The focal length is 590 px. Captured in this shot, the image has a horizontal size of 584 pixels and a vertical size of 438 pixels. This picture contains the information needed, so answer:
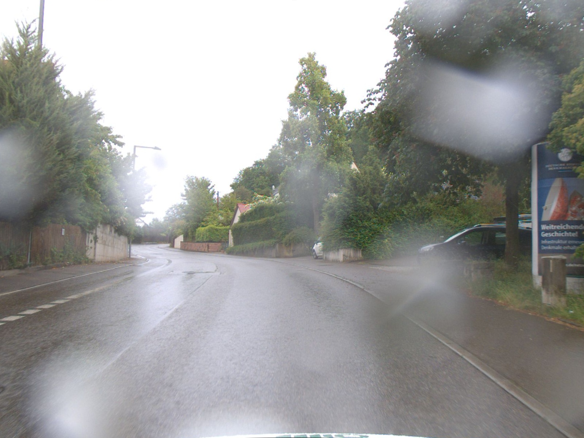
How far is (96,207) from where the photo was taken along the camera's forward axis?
23.2 m

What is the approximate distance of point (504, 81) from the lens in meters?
13.8

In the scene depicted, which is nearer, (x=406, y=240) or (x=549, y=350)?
(x=549, y=350)

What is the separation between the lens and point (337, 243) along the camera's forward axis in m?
31.3

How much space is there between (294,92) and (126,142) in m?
24.6

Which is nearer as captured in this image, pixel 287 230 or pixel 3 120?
pixel 3 120

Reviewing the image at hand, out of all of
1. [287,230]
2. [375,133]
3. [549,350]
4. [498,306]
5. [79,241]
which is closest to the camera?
[549,350]

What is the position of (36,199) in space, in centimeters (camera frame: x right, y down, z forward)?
(-676, -50, 1559)

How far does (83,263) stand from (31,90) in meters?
9.70

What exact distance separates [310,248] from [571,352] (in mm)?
39074

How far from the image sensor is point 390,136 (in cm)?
1696

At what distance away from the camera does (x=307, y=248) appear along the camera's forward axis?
149 feet

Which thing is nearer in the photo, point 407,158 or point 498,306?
point 498,306

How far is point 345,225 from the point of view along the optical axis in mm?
30070

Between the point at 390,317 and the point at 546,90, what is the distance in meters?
5.47

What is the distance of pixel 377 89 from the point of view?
702 inches

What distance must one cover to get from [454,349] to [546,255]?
3.73 metres

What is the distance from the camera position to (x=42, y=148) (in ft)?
45.4

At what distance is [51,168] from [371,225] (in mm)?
18840

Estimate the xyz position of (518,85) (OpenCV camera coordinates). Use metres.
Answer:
(4.83, -2.72, 12.54)

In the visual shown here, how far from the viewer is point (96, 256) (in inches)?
986

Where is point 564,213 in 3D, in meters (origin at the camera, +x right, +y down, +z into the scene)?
(5.31, -0.10, 11.50)

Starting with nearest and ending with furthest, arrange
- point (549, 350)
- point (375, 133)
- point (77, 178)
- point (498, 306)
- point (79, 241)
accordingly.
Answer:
point (549, 350) → point (498, 306) → point (77, 178) → point (375, 133) → point (79, 241)
